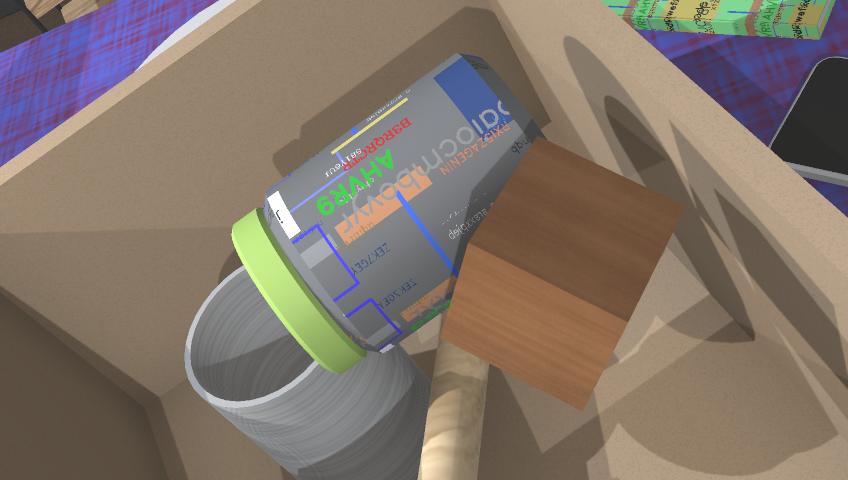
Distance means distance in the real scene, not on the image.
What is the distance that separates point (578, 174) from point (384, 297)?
0.088 metres

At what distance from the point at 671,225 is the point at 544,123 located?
28.2 centimetres

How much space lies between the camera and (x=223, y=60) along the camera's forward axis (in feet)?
1.764

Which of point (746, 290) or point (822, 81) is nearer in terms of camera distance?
point (746, 290)

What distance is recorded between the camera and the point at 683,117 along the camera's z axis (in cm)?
38.2

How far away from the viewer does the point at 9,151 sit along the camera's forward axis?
2.847ft

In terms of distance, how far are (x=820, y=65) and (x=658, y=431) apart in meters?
0.207

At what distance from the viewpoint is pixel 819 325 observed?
15.25 inches

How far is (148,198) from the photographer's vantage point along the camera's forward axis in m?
0.567

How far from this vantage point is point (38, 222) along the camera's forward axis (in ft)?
1.802

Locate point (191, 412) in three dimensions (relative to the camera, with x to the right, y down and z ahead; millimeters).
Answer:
(-125, 93, 632)

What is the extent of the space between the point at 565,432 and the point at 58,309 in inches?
10.14

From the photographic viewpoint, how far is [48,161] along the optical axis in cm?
53.2

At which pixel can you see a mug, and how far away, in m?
(314, 408), 0.487 m

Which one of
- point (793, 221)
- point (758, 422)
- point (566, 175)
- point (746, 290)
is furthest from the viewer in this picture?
point (758, 422)

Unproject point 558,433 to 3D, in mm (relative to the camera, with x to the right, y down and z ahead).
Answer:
(61, 87, 529)

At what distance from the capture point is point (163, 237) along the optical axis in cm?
58.4

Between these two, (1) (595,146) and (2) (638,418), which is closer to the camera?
(2) (638,418)

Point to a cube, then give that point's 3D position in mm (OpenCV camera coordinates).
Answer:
[558,271], at (40, 9, 350)
